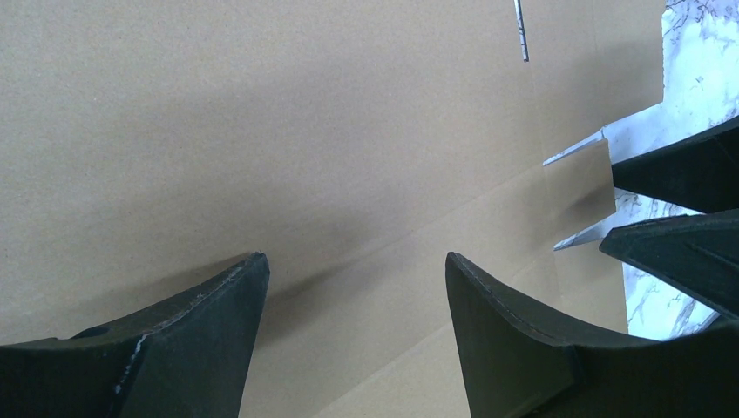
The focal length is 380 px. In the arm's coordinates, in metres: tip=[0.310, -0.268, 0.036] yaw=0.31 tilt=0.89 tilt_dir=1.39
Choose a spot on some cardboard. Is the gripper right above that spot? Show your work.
Cardboard: pixel (329, 132)
Going straight down, the gripper lands at: (331, 250)
Error right in the image ≈ -0.001 m
Error up in the image ≈ 0.051 m
Image right, in the arm's axes = (cos(yaw), sin(yaw)) = (cos(0.31), sin(0.31)) = (0.952, 0.305)
Image up, in the arm's axes = (-sin(yaw), cos(yaw)) = (-0.305, 0.952)
Move = error right * image right + error up * image up = -0.001 * (0.952, 0.305) + 0.051 * (-0.305, 0.952) = (-0.017, 0.048) m
New position = tip + move = (0.310, -0.268) + (-0.017, 0.048) = (0.293, -0.220) m
Distance to move = sqrt((-0.017)^2 + 0.048^2) = 0.051 m
Lined up (within 0.02 m)? 0.051 >= 0.02, so no
